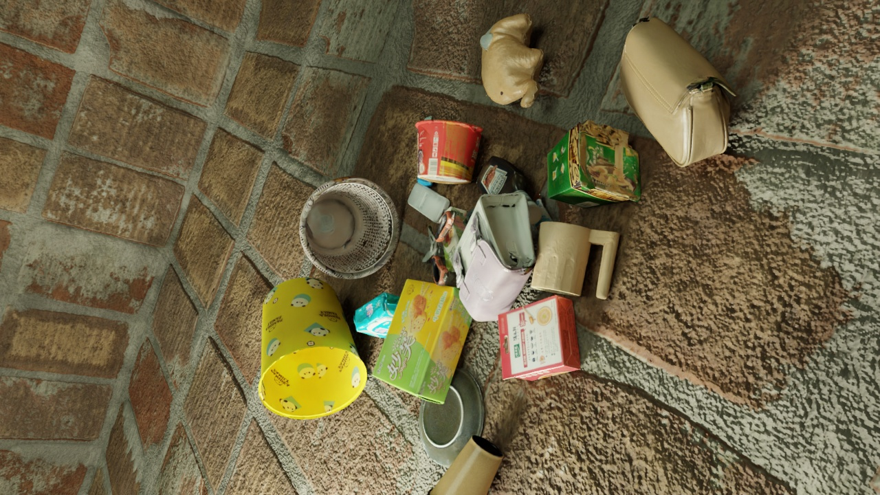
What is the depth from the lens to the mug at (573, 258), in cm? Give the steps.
Edge pixels: (537, 253), (614, 267)
Actual size parallel to the image plane ≈ 12.0 cm
Size in the image = √((614 - 537)² + (267 - 253)²) = 78 px
Focal length ≈ 630 px
Depth = focal length × actual size / size in the image = 630 × 12.0 / 78 = 96.9 cm
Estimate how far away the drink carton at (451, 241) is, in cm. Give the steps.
Edge pixels: (464, 210), (447, 265)
Actual size parallel to the image plane ≈ 11.3 cm
Size in the image = √((464 - 447)² + (265 - 210)²) = 58 px
Depth = focal length × actual size / size in the image = 630 × 11.3 / 58 = 122.7 cm
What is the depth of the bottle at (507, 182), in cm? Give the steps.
Edge pixels: (479, 175), (545, 219)
Actual size parallel to the image plane ≈ 14.2 cm
Size in the image = √((545 - 479)² + (219 - 175)²) = 79 px
Depth = focal length × actual size / size in the image = 630 × 14.2 / 79 = 113.2 cm
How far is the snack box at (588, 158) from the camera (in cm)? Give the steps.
Edge pixels: (547, 164), (639, 164)
Actual size parallel to the image plane ≈ 14.3 cm
Size in the image = 639 - 547 = 92 px
Depth = focal length × actual size / size in the image = 630 × 14.3 / 92 = 97.9 cm
